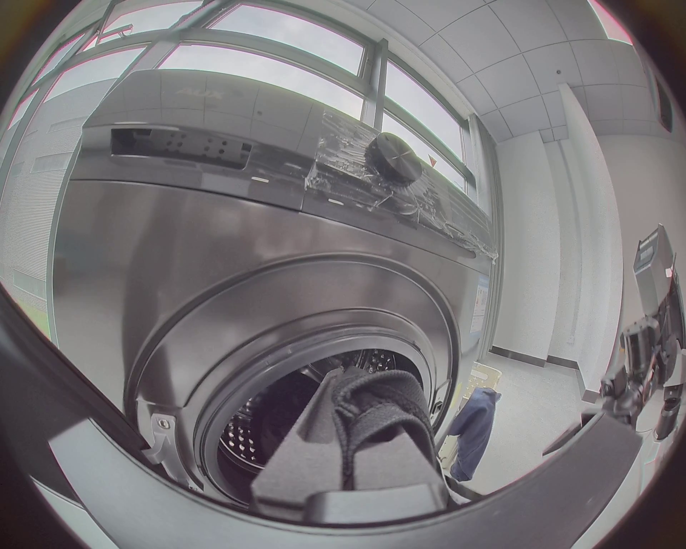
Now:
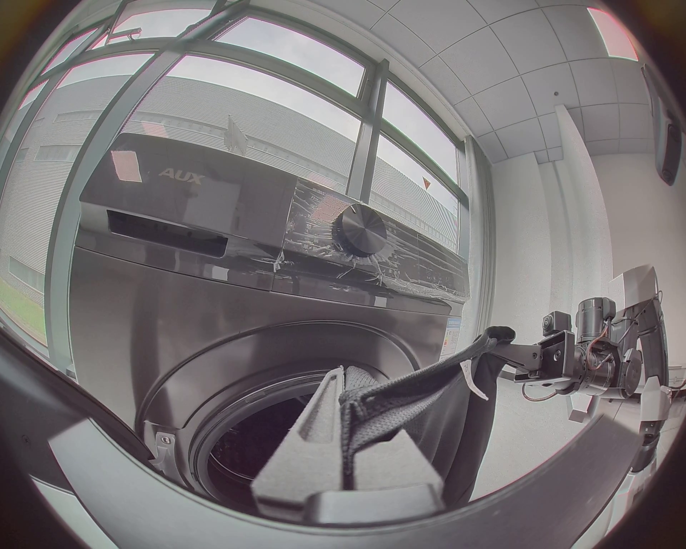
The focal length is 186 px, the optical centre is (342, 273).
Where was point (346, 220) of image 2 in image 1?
[380, 143]
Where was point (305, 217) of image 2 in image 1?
[337, 137]
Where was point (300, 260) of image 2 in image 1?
[334, 178]
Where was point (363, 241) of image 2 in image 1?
[401, 165]
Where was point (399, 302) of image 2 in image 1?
[435, 245]
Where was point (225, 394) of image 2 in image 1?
[239, 354]
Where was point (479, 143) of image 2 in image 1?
[483, 122]
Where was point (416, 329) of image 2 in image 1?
[452, 280]
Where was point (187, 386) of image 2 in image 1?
[193, 344]
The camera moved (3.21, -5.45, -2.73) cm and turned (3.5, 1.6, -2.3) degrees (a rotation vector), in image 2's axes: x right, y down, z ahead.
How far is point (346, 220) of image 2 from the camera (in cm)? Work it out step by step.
Match in image 1: (380, 143)
Lens distortion: too large to triangulate
Depth ≈ 18.5 cm
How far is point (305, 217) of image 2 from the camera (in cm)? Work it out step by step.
Match in image 1: (337, 137)
Lens distortion: too large to triangulate
Depth ≈ 17.4 cm
